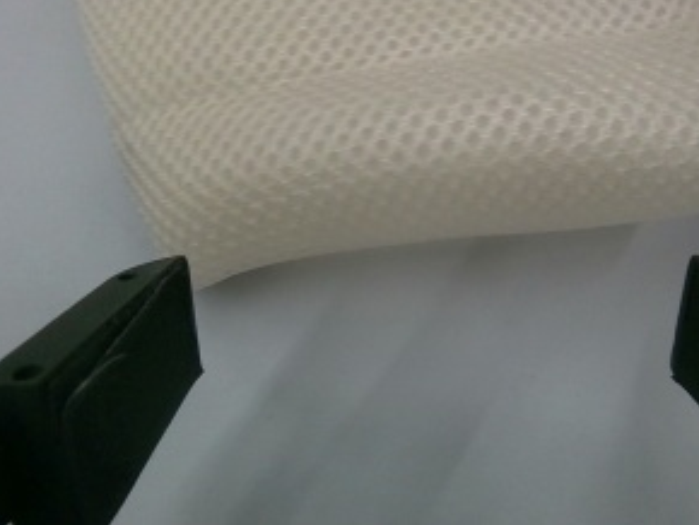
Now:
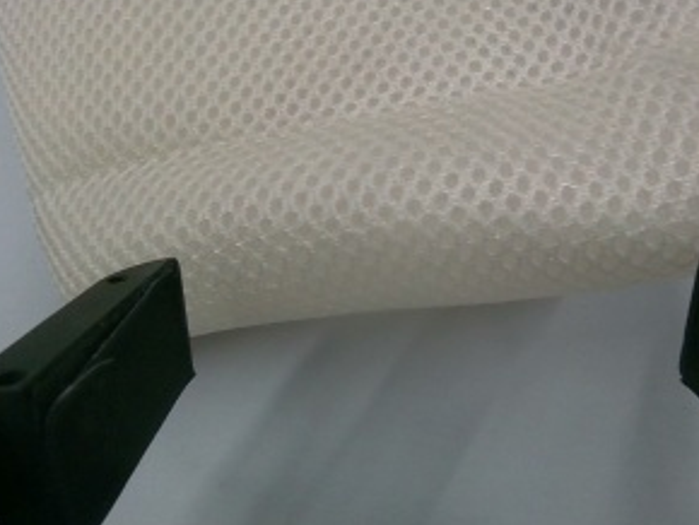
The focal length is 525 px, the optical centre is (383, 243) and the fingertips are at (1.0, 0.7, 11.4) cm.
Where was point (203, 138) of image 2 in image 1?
[262, 77]
